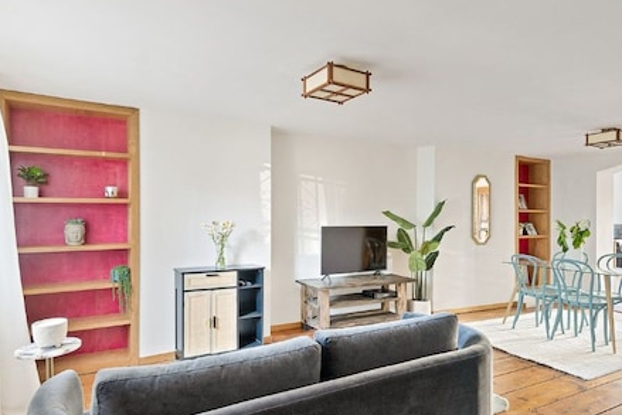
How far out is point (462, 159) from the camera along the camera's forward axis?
20.2 ft

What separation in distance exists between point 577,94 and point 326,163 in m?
2.76

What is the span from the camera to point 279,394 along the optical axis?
5.45 feet

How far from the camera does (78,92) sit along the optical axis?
3.41 m

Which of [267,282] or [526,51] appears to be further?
[267,282]

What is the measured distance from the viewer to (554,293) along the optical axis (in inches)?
192

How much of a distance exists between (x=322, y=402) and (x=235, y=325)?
2479 millimetres

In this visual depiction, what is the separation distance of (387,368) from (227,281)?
2.38 metres

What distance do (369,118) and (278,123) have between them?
0.96 m

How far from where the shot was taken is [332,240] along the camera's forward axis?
16.7 ft

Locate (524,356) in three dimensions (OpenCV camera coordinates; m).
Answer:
(2.10, 1.46, 4.15)

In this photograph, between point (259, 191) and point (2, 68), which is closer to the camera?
point (2, 68)

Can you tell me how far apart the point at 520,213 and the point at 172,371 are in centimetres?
670

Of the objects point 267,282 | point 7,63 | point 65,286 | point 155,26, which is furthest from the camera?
point 267,282

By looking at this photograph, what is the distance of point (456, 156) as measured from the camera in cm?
609

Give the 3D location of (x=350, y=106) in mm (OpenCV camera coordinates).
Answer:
(353, -887, 3798)

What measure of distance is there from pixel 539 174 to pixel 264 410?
6.97 meters

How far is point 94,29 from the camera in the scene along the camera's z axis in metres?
2.21

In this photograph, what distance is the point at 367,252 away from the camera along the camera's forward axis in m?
5.36

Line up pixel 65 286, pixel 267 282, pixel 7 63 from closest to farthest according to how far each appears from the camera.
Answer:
pixel 7 63, pixel 65 286, pixel 267 282

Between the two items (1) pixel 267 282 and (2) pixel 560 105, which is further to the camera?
(1) pixel 267 282

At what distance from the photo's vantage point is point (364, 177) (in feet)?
18.5

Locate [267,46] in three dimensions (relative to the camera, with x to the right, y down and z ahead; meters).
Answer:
(-0.24, -0.90, 2.40)
